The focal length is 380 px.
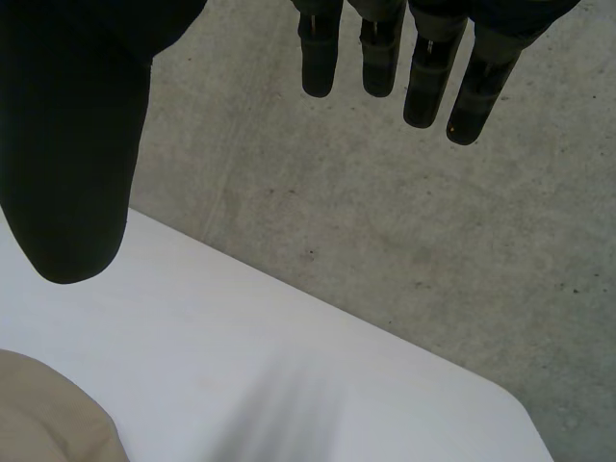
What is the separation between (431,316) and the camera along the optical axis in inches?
26.89

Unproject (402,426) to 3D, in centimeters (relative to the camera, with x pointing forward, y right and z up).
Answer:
(45.4, 11.8, -24.0)

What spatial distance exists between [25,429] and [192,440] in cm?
12.3

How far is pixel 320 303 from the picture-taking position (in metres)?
0.705

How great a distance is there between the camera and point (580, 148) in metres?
0.583

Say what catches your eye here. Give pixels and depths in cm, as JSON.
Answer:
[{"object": "shorts", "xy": [42, 415], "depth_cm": 29.0}]

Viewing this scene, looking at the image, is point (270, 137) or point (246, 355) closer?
point (246, 355)

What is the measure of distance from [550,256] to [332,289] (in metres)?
0.371

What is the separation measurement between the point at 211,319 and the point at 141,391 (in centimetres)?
16.2

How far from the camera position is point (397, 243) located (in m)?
0.674

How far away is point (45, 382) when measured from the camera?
0.306 m

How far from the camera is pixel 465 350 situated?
681 mm

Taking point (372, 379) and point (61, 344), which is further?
point (372, 379)

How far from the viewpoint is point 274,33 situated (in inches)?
25.83

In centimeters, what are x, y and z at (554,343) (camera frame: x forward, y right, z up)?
(64.1, 42.7, -19.7)

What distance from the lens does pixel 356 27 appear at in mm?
626

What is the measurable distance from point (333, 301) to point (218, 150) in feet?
1.176
